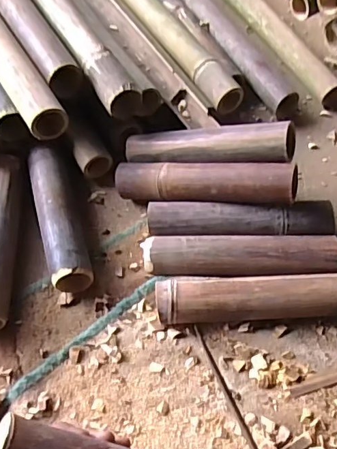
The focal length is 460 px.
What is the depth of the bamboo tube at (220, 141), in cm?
68.9
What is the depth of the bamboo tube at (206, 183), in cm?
67.2
